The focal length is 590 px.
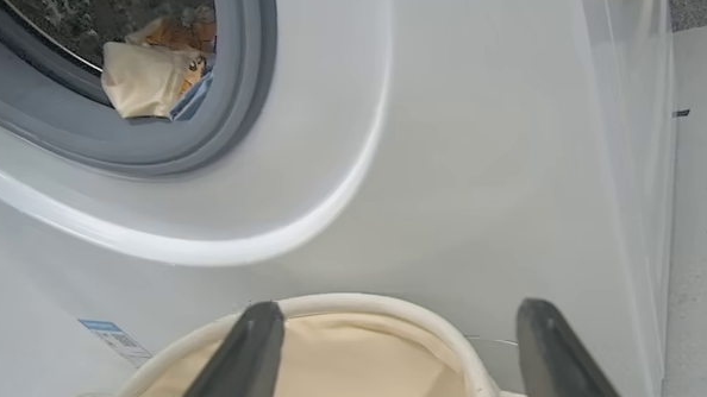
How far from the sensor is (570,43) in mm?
237

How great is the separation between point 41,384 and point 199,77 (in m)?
0.69

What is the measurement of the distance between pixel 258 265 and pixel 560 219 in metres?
0.23

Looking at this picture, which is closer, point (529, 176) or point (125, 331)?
point (529, 176)

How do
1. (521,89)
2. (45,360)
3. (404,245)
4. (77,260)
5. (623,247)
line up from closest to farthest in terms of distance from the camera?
(521,89)
(623,247)
(404,245)
(77,260)
(45,360)

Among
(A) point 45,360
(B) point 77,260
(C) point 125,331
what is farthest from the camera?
(A) point 45,360

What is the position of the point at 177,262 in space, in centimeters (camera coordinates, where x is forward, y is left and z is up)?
(48.9, 14.3, -5.3)

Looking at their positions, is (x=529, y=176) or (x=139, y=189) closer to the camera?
(x=529, y=176)

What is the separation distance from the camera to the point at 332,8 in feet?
0.95

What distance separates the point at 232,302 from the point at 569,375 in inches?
17.77

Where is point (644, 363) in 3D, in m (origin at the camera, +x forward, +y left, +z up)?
(0.368, -0.191, -0.109)

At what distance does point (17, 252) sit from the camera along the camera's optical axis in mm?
598

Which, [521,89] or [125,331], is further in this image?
[125,331]

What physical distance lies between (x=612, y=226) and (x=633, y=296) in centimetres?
6.1

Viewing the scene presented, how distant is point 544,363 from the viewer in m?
0.09

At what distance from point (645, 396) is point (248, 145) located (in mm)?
323

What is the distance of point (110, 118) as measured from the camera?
0.47 m

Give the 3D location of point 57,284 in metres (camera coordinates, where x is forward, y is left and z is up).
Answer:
(0.623, 0.304, -0.090)

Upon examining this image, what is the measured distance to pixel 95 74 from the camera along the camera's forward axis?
1.626 feet

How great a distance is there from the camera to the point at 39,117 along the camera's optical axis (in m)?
0.45

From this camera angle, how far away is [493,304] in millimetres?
380

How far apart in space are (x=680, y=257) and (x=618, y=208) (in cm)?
32.3

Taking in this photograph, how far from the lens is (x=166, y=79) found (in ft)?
1.51
